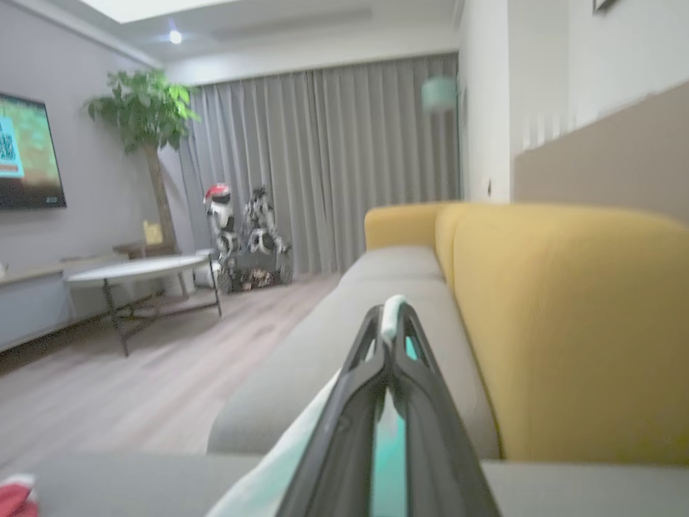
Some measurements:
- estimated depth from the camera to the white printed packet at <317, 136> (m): White printed packet not found.
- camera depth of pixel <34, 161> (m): 2.58
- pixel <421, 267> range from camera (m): 1.94
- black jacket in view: No.
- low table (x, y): <135, 268>
